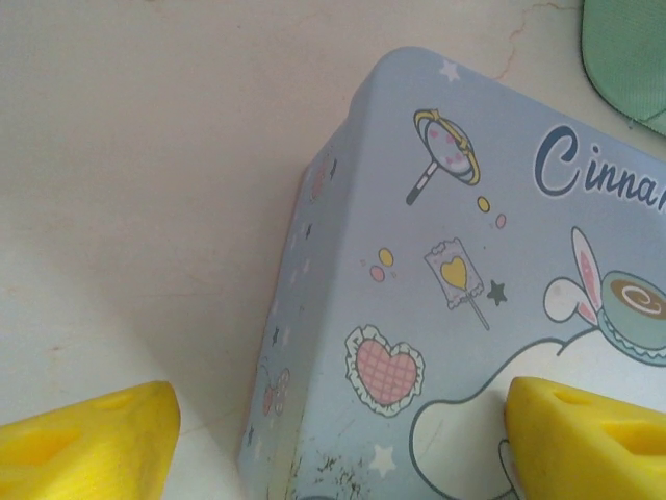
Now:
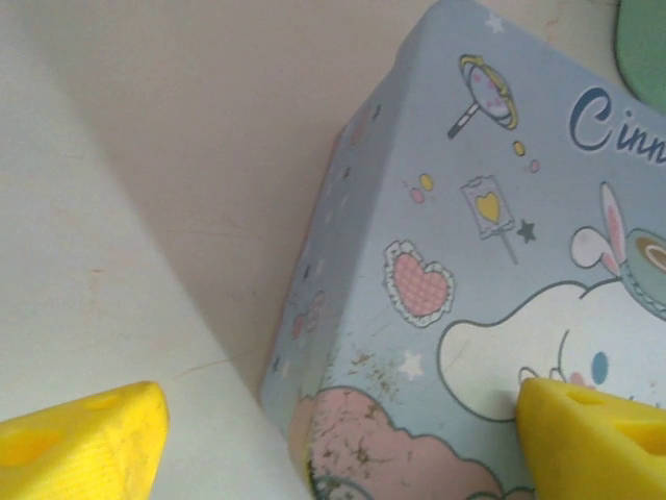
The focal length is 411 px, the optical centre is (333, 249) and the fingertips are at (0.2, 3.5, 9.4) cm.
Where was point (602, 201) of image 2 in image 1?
[574, 247]
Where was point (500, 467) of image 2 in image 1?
out of view
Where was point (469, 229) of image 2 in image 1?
[436, 300]
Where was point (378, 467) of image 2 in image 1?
out of view
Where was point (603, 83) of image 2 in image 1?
[567, 120]
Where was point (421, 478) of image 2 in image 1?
out of view
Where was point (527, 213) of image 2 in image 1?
[496, 273]
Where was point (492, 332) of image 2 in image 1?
[467, 408]
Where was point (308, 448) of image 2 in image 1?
out of view
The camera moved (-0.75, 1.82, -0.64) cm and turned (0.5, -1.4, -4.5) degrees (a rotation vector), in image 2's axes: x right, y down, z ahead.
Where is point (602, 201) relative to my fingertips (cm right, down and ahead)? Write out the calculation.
Same point in image 1: (574, 247)
Lens distortion: small
With the camera's turn undone = (574, 247) rotated by (-0.5, 1.4, 4.5) degrees = (587, 270)
Shift in y = 270 - 201 = 69 px
Pixels from centre = 270 - 249 = 21 px
Depth = (focal length * move down - pixels from centre * move ahead) / shift = (411 * 1.82 - 21 * (-0.64)) / 69 = (748.02 - (-13.44)) / 69 = 761.46 / 69 = 11.0 cm
Right of the camera = (x - centre x) * depth / focal length = (602 - 333) * 11.0 / 411 = 7.2 cm
Down from the camera = (y - centre y) * depth / focal length = (201 - 249) * 11.0 / 411 = -1.3 cm
From the fingertips = (right, down, depth) - fingertips = (7.2, -1.3, 11.0) - (0.2, 3.5, 9.4) = (7.0, -4.8, 1.6) cm
Between the fingers? no
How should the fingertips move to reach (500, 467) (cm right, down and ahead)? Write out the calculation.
Same point in image 1: out of view, so can't triangulate
Depth by eye: about 9.1 cm
Right of the camera = (x - centre x) * depth / focal length = (500 - 333) * 9.1 / 411 = 3.7 cm
Down from the camera = (y - centre y) * depth / focal length = (467 - 249) * 9.1 / 411 = 4.8 cm
From the fingertips = (right, down, depth) - fingertips = (3.7, 4.8, 9.1) - (0.2, 3.5, 9.4) = (3.5, 1.3, -0.3) cm
Between the fingers? maybe
